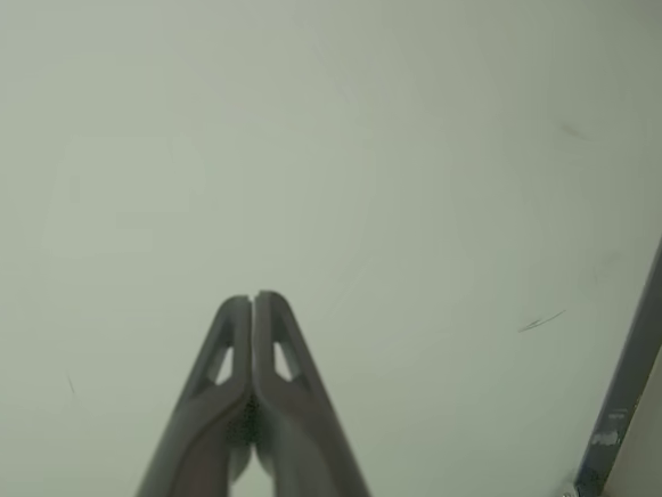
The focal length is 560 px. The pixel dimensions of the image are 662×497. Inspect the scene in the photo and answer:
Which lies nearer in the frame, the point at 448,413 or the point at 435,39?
the point at 435,39

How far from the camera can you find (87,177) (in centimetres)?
67.1

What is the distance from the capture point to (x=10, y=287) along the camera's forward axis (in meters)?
0.715

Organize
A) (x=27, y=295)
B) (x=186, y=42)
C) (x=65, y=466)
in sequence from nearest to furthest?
1. (x=186, y=42)
2. (x=27, y=295)
3. (x=65, y=466)

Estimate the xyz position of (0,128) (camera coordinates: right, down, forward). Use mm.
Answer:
(-397, -148, 630)

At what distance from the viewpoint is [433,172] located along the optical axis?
722 mm

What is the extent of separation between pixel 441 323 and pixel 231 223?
0.324m

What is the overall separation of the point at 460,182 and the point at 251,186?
10.03 inches

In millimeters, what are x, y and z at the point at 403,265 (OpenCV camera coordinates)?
(92, 23, 772)

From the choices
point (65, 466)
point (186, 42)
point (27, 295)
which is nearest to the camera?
point (186, 42)

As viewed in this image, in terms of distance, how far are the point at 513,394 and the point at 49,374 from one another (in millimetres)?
694

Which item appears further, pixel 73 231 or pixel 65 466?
pixel 65 466

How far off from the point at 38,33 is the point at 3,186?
0.193 meters

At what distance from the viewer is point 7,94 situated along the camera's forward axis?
615mm

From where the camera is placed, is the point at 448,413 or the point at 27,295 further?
the point at 448,413

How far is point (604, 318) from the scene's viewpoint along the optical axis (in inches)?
32.92

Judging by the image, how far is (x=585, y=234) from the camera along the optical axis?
779 mm

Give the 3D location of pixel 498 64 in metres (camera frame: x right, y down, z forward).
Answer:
(0.179, -0.201, 0.678)

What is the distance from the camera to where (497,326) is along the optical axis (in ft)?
2.711

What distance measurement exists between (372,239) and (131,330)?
35.6cm

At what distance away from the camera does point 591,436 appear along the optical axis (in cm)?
92.5

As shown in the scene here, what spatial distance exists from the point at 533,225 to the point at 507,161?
0.312 feet

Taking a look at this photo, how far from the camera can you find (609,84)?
0.702 metres
